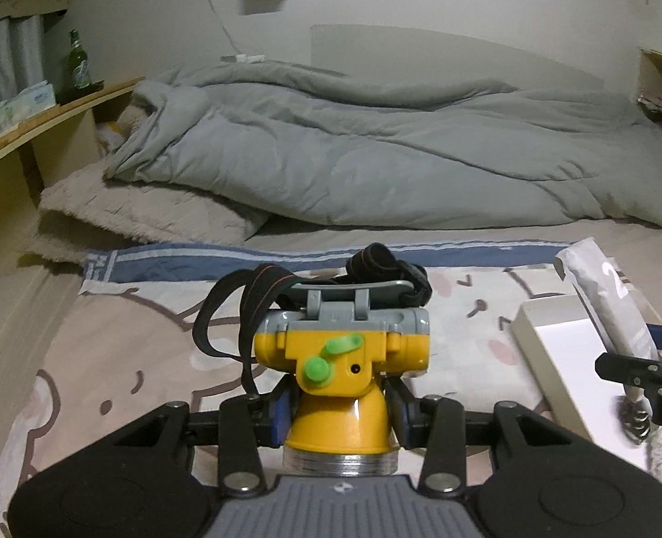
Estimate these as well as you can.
Give me the range from the camera to the spot at (348, 16). Use mm. Roughly is fine.

About 856 millimeters.

what is distance of the spot at (521, 398) to the camera
Use mm. Roughly is fine.

About 335 millimeters.

what depth is the spot at (228, 120) at
Use mm. Roughly is fine.

About 594 millimeters.

depth from camera for the spot at (490, 126)
Use mm. Roughly is fine.

About 714 millimeters.

Say the depth of the spot at (470, 116). Use mm. Roughly is fine.

About 763 millimeters.

What is the Euclidean distance between the spot at (223, 177) and the spot at (457, 108)? Use mm. Roughly is fine.

About 694 millimeters.

how far away is the spot at (457, 108) from the camera in this shot
Use mm. Roughly is fine.

About 854 millimeters.

Determine the distance from the spot at (490, 126) to the spot at (470, 116). Use mm. Roughly is fine.

About 72 millimeters.

